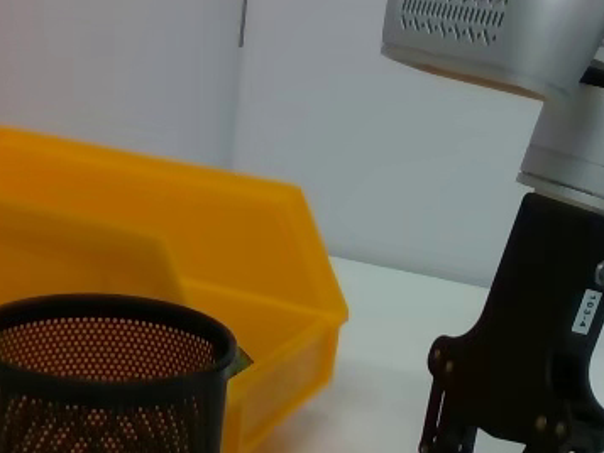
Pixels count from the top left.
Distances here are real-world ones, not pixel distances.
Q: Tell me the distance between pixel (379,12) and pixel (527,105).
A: around 137 mm
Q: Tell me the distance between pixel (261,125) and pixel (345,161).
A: around 78 mm
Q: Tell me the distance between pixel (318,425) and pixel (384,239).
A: around 348 mm
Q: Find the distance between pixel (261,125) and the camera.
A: around 878 mm
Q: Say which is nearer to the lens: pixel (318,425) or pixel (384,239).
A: pixel (318,425)
